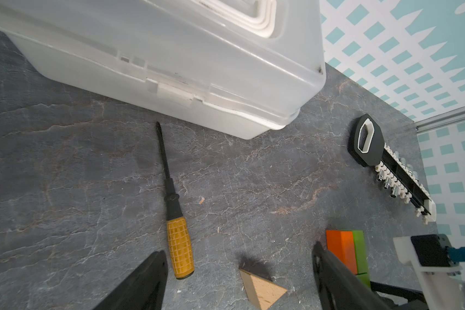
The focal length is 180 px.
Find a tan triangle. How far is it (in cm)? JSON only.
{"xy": [264, 292], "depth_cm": 20.8}
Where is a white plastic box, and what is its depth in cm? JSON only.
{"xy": [222, 64], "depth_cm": 14.6}
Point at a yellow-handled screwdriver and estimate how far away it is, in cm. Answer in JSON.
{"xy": [179, 243], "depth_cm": 18.5}
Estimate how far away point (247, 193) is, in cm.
25.9
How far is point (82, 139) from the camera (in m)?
0.183
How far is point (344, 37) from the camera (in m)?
0.415
